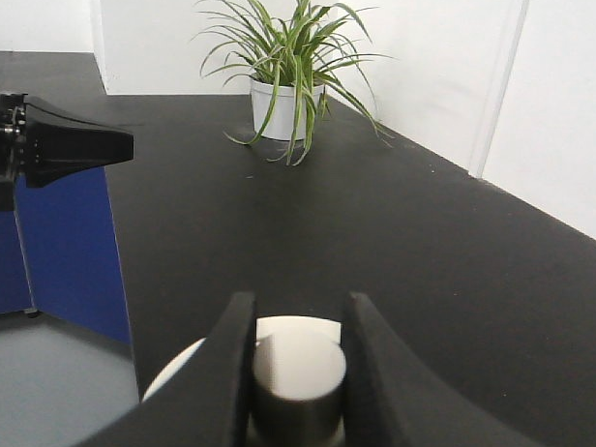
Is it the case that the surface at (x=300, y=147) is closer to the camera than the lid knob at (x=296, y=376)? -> nope
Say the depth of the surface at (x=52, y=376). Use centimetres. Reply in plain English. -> The range from the camera to the surface at (x=52, y=376) is 139.9 cm.
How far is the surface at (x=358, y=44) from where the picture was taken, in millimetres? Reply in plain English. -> The distance from the camera to the surface at (x=358, y=44) is 1363 mm.
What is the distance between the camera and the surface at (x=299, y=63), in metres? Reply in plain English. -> Along the camera's viewing axis, the surface at (x=299, y=63) is 0.994 m out.
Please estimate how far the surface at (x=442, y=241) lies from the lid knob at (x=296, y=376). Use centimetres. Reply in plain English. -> Straight-line distance, the surface at (x=442, y=241) to the lid knob at (x=296, y=376): 68.9 cm.
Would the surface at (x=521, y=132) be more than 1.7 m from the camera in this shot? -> nope
